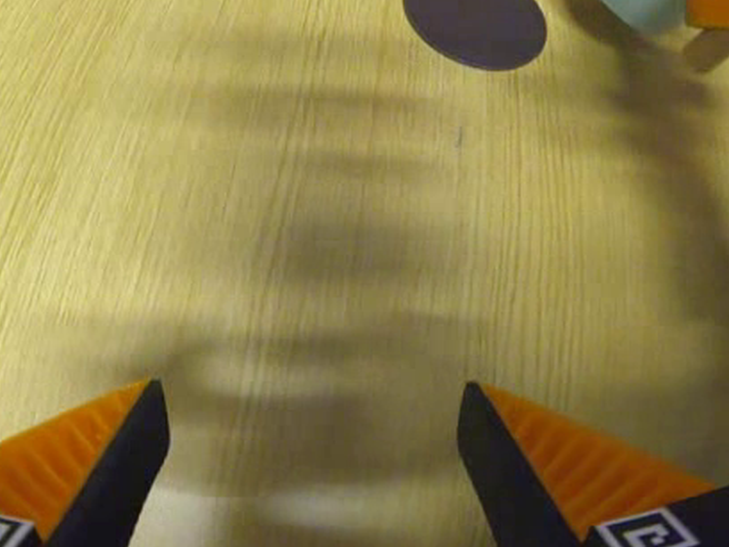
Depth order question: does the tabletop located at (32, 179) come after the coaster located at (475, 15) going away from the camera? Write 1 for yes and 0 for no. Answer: 0
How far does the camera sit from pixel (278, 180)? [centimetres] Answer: 24.8 cm or so.
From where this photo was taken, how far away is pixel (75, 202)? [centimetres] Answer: About 22.6 cm from the camera.
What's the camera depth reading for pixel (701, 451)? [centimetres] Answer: It's about 24.9 cm away.
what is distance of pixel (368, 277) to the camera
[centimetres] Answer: It's 24.4 cm away.
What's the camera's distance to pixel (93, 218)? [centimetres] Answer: I'd say 22.6 cm.
